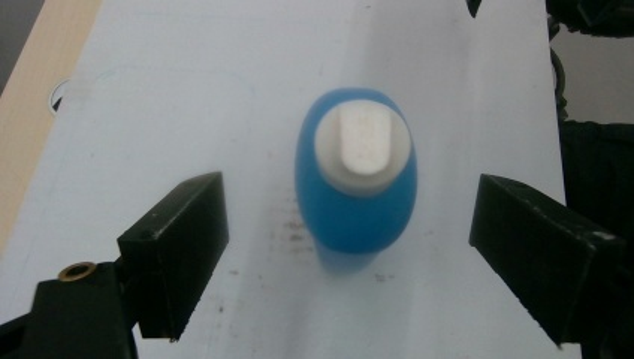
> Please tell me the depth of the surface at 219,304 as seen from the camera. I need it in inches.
Approx. 10.8 inches
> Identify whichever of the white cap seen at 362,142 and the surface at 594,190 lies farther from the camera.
The surface at 594,190
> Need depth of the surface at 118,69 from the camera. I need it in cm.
Approx. 34.7 centimeters
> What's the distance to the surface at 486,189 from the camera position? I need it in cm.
Approx. 9.4 centimeters
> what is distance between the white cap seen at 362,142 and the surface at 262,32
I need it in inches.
Approx. 12.1 inches
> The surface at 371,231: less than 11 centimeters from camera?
No
